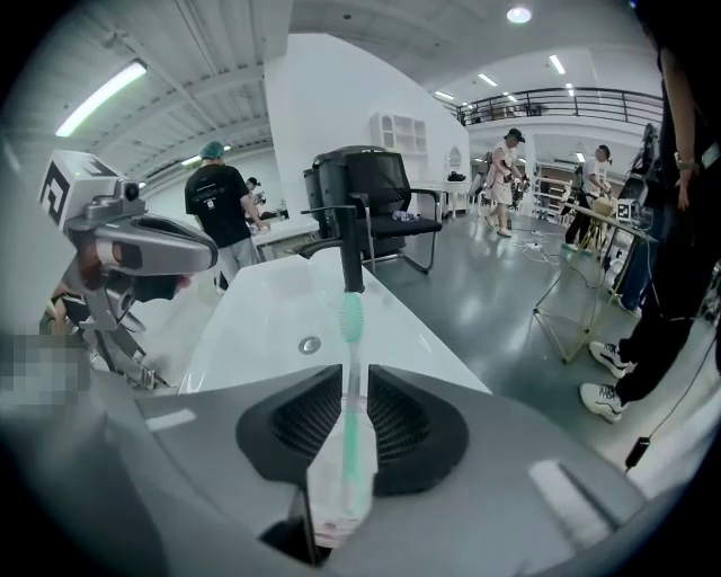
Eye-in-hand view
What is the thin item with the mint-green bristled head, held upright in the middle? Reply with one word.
Toothbrush
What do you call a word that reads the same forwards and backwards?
A palindrome
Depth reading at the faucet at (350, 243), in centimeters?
About 32.0 cm
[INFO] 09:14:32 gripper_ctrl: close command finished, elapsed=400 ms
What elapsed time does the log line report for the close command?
The log line reports an elapsed time of 400 ms.
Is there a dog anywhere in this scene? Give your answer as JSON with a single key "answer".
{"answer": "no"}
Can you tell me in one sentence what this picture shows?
A robotic gripper holds a toothbrush over a white sink in a large, bright workshop where several people are standing and working.
